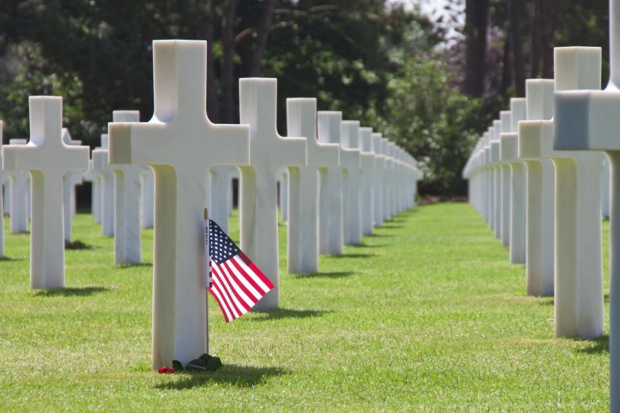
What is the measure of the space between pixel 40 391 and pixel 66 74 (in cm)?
3693

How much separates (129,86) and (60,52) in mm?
2977

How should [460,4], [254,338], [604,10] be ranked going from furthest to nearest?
[460,4]
[604,10]
[254,338]

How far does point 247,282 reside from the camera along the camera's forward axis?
8.90 m

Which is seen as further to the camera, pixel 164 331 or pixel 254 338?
pixel 254 338

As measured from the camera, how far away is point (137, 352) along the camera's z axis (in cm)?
987

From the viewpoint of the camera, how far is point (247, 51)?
48.2 metres

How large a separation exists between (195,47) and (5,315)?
15.0ft

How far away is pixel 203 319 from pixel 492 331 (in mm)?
3032

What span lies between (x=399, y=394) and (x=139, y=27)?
31.5 meters

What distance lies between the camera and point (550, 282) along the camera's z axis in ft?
44.0

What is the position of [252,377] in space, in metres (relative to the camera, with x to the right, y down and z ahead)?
(-0.39, 1.15, 8.59)

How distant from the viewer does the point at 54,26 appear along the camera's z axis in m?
35.9

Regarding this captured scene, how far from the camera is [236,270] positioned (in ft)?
29.4

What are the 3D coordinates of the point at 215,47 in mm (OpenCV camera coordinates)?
(-3610, -6080, 48708)

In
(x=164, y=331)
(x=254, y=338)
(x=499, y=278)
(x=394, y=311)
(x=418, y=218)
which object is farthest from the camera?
(x=418, y=218)

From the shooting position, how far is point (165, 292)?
8.94 meters

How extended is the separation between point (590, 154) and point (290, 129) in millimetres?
6280

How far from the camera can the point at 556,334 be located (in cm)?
1047

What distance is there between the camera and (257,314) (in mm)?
12391

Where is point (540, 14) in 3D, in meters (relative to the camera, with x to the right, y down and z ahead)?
(9.77, -8.14, 54.01)

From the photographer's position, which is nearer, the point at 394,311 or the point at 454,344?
the point at 454,344

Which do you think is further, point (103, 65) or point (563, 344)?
point (103, 65)
